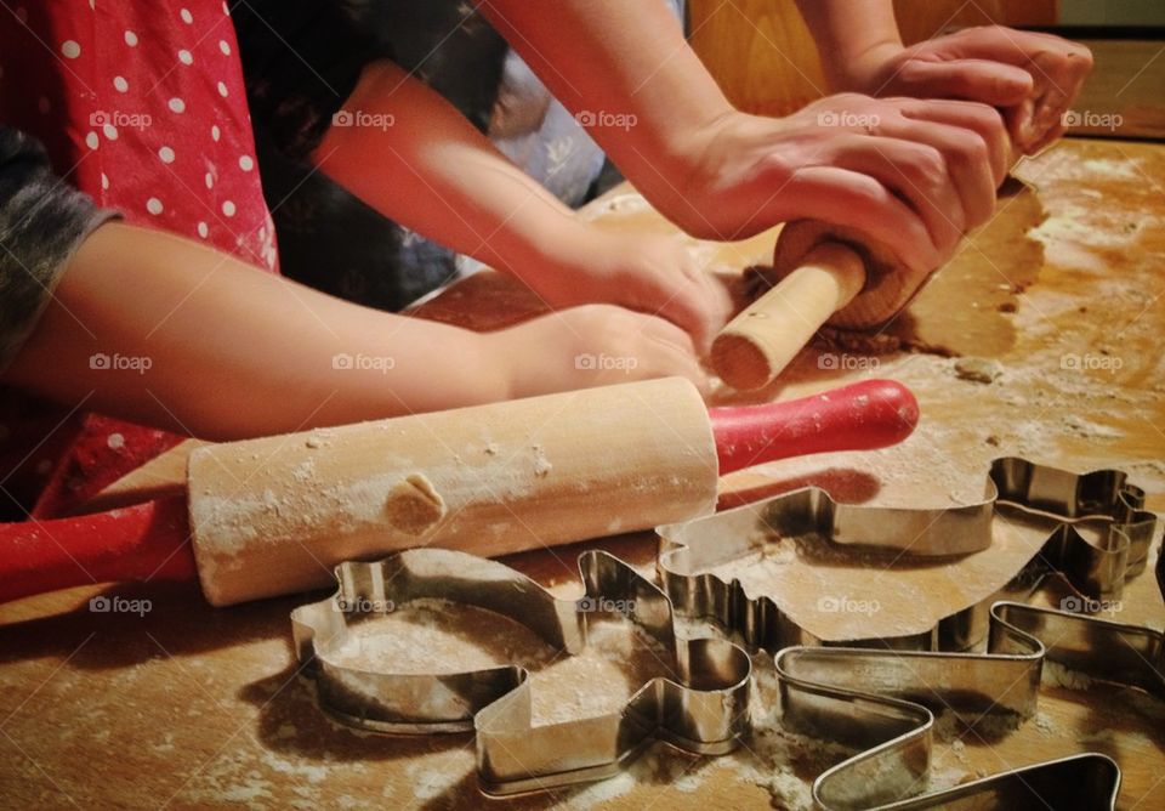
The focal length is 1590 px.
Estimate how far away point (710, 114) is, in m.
0.60
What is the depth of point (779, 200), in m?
0.57
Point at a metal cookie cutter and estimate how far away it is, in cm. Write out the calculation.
Pixel: (1012, 489)
Edges: (659, 573), (1154, 522)
Apparent size = √((1154 − 659)² + (573 − 522)²) = 498 px
Real size ≈ 14.6 cm
Distance from the camera = focal length × real size / apparent size = 1590 × 14.6 / 498 = 46.6 cm
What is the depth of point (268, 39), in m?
0.63
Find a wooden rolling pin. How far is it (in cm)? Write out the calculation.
Pixel: (810, 300)
Edges: (715, 368), (885, 249)
Apparent size = √((885 − 715)² + (368 − 249)²) = 208 px
Real size ≈ 7.1 cm
Distance from the camera = focal length × real size / apparent size = 1590 × 7.1 / 208 = 54.3 cm
